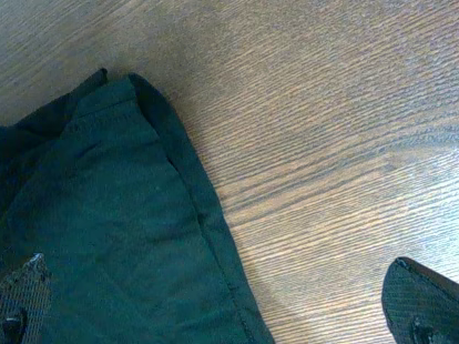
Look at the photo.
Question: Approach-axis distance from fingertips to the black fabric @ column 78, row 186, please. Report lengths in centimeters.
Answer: 17.2 centimeters

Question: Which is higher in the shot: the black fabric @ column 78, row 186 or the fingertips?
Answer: the black fabric @ column 78, row 186

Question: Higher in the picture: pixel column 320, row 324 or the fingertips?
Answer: the fingertips

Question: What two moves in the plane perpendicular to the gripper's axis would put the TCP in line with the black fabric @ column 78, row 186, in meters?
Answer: left: 0.111 meters, down: 0.079 meters

